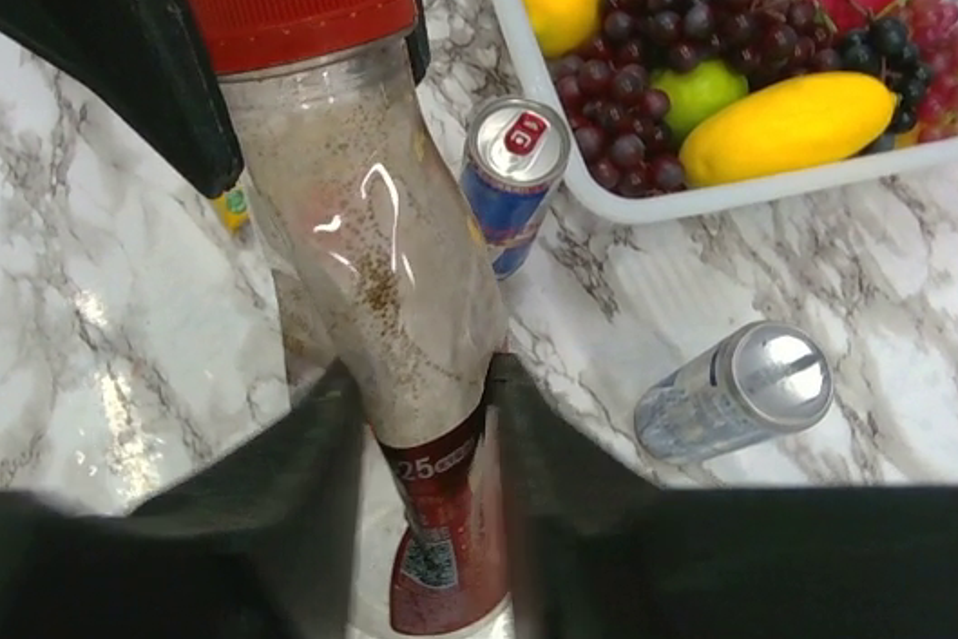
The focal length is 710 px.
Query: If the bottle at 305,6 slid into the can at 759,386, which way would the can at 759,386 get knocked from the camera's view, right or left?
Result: right
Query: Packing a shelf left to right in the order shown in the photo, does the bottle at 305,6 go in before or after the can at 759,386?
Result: before
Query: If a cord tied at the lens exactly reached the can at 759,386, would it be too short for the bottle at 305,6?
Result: no
